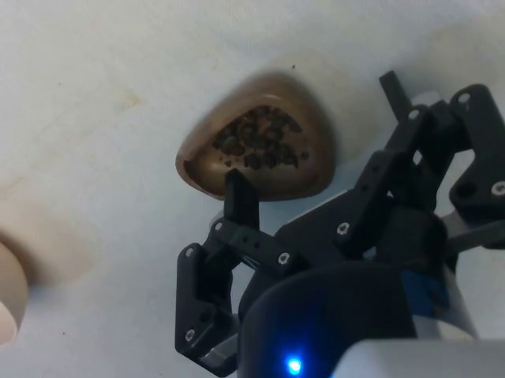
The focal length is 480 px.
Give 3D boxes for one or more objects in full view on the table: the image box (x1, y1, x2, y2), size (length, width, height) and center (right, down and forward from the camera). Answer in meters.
- brown ceramic bowl: [176, 74, 335, 201]; [0.088, 0.072, 0.024]; [0.000, -0.022, 0.277] m

